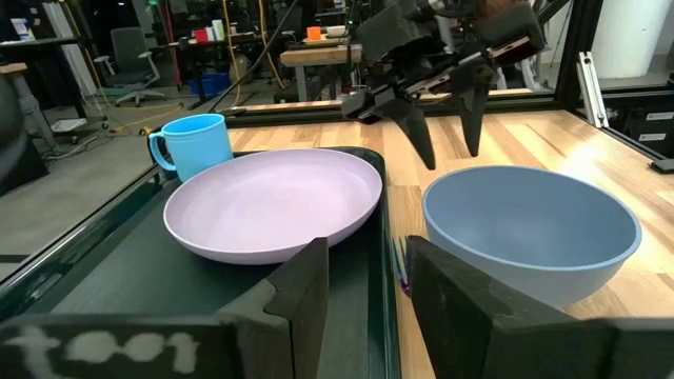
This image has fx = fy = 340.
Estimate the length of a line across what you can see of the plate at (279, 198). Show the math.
True size ~ 23.5 cm
Edges: (164, 220), (380, 193)
Size in pixels = sqrt((380 - 164)**2 + (220 - 193)**2) = 218 px
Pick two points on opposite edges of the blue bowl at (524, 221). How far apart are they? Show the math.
True size ~ 14.6 cm
Edges: (439, 180), (617, 269)
Size in pixels = sqrt((617 - 439)**2 + (269 - 180)**2) = 199 px
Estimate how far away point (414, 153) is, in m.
0.56
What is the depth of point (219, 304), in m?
0.30
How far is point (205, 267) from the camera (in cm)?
34.5
